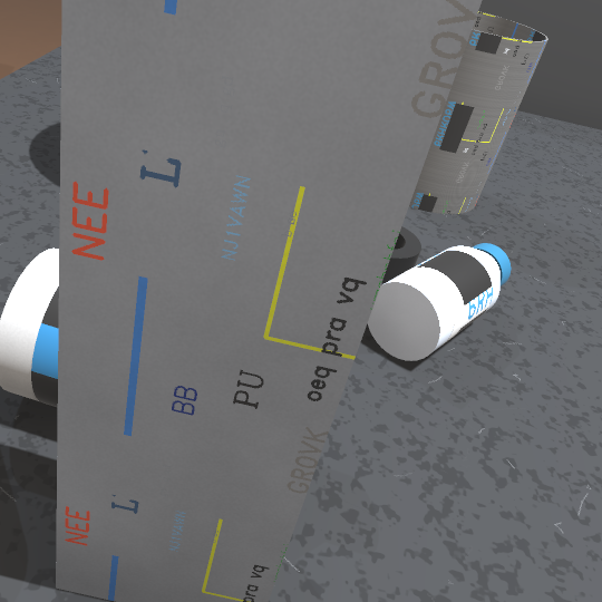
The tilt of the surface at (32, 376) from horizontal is 90°.
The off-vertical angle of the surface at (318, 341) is 0°.
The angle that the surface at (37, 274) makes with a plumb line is 74°.
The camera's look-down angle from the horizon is 33°.
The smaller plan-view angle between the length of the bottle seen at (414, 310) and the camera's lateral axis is 50°.
